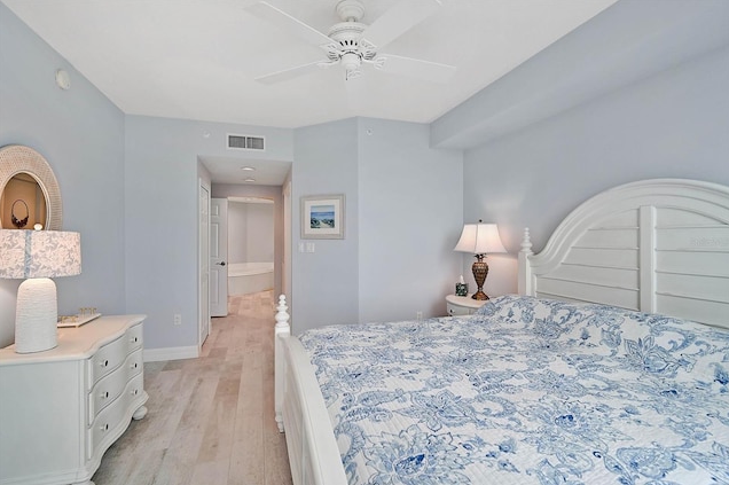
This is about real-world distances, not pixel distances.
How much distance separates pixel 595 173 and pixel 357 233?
2.10 metres

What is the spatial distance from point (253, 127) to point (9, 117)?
214cm

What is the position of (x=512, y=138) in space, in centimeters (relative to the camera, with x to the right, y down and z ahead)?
(136, -96, 324)

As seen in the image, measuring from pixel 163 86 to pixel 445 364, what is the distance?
9.82 ft

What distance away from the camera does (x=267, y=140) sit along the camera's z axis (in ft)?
12.8

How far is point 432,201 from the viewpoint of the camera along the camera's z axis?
392cm

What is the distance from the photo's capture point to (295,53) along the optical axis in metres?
2.35

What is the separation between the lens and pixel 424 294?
388 centimetres

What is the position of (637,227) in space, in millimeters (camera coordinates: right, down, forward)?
(1607, -88, 2078)

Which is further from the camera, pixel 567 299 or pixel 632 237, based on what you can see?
pixel 567 299

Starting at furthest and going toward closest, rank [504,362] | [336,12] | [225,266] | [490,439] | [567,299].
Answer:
[225,266] → [567,299] → [336,12] → [504,362] → [490,439]

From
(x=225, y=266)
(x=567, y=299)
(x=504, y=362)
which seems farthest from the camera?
(x=225, y=266)

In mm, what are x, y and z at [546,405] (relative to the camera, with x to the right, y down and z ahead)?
(611, 548, 1191)

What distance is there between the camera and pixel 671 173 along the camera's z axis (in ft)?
6.51

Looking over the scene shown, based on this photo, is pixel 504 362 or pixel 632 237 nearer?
pixel 504 362

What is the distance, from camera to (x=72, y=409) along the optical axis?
5.64 feet

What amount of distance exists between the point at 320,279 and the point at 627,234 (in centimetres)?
274

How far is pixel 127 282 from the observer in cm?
352

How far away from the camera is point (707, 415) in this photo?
114 centimetres

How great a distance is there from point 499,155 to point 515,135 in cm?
26

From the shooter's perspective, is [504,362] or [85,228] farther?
[85,228]

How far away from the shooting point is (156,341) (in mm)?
3638

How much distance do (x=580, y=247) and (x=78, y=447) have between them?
3.14m
